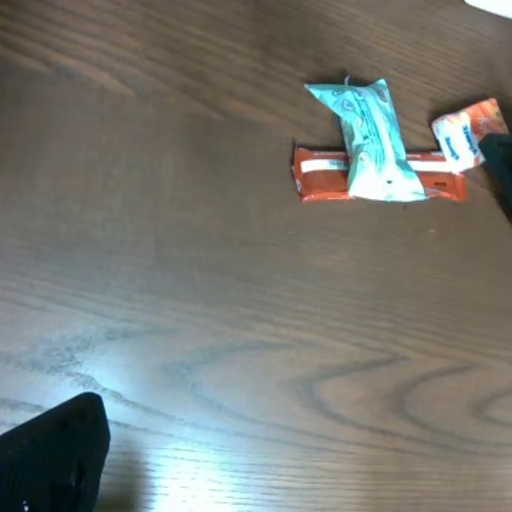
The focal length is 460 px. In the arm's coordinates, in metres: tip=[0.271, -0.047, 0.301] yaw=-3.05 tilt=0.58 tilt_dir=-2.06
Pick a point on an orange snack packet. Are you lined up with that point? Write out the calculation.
Orange snack packet: at (317, 165)
Going straight down, the gripper lands at: (195, 301)
Offset right in the image ≈ 0.099 m
Offset up in the image ≈ 0.118 m
Image right, in the arm's axes = (cos(yaw), sin(yaw)) = (cos(-3.05), sin(-3.05)) = (-0.996, -0.091)
Image up, in the arm's axes = (-sin(yaw), cos(yaw)) = (0.091, -0.996)
Move = offset right × image right + offset up × image up = 0.099 × (-0.996, -0.091) + 0.118 × (0.091, -0.996) = (-0.088, -0.127) m
Goal = tip + move = (0.271, -0.047) + (-0.088, -0.127) = (0.183, -0.174) m
Distance to move = √((-0.088)² + (-0.127)²) = 0.155 m
Lined up (within 0.02 m)? 0.155 ≥ 0.02, so no
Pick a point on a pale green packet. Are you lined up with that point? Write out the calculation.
Pale green packet: at (384, 179)
Going straight down, the gripper lands at: (195, 301)
Offset right in the image ≈ 0.142 m
Offset up in the image ≈ 0.102 m
Image right, in the arm's axes = (cos(yaw), sin(yaw)) = (cos(-3.05), sin(-3.05)) = (-0.996, -0.091)
Image up, in the arm's axes = (-sin(yaw), cos(yaw)) = (0.091, -0.996)
Move = offset right × image right + offset up × image up = 0.142 × (-0.996, -0.091) + 0.102 × (0.091, -0.996) = (-0.132, -0.115) m
Goal = tip + move = (0.271, -0.047) + (-0.132, -0.115) = (0.139, -0.162) m
Distance to move = √((-0.132)² + (-0.115)²) = 0.175 m
Lined up (within 0.02 m)? 0.175 ≥ 0.02, so no
